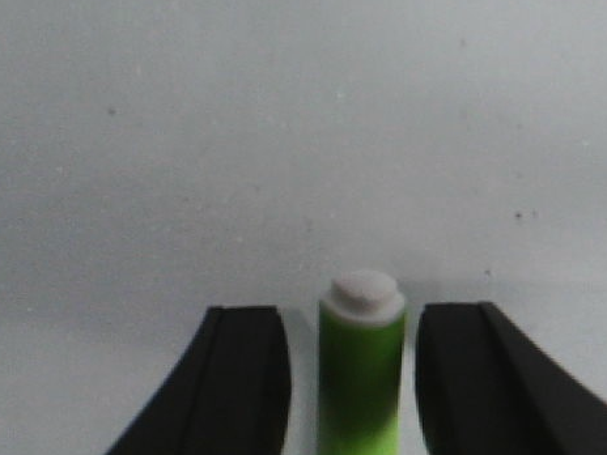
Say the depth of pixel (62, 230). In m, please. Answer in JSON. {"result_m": 0.122}
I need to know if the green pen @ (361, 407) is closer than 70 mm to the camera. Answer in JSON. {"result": false}
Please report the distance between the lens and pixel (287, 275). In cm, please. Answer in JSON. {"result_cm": 12.4}
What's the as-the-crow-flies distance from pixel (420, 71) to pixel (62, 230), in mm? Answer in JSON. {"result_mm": 71}
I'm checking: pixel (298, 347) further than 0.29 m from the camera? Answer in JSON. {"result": false}
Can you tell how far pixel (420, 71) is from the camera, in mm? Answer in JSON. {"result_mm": 111}
